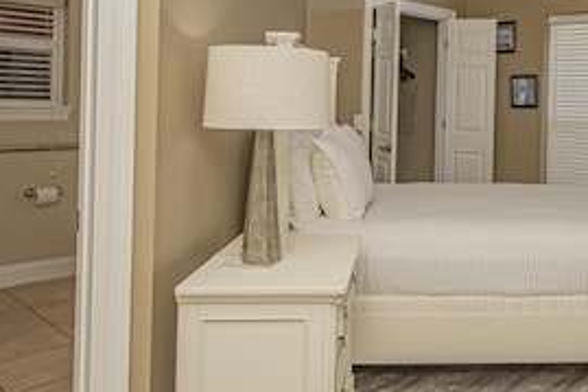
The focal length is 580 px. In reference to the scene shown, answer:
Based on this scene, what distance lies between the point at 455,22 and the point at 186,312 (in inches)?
157

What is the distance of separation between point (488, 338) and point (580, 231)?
62 centimetres

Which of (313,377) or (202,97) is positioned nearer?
(313,377)

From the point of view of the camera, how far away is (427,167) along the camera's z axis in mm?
5872

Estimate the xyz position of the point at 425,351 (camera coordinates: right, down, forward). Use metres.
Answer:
(0.58, 0.66, 2.57)

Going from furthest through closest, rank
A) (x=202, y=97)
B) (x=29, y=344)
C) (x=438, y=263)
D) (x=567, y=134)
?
(x=567, y=134) > (x=29, y=344) > (x=438, y=263) > (x=202, y=97)

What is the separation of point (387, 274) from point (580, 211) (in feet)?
3.49

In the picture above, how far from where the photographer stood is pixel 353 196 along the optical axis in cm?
276

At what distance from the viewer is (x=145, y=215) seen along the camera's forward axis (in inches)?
71.2

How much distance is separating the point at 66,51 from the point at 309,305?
3431 millimetres

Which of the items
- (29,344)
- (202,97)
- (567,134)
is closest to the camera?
(202,97)

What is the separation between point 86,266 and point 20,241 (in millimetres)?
3032

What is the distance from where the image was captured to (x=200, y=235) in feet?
7.26

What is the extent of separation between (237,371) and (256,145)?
66cm

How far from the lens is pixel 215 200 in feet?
7.76

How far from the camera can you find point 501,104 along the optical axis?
16.4 ft

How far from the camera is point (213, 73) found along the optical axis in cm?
186

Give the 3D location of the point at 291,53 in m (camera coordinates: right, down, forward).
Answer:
(0.00, -0.43, 1.79)

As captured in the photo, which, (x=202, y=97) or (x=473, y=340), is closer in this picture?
(x=202, y=97)

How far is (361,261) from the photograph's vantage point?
257 centimetres

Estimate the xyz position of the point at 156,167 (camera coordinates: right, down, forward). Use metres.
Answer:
(-0.36, -0.09, 1.81)

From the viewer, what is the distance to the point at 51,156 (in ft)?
15.0

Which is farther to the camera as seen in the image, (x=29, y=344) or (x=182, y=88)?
(x=29, y=344)
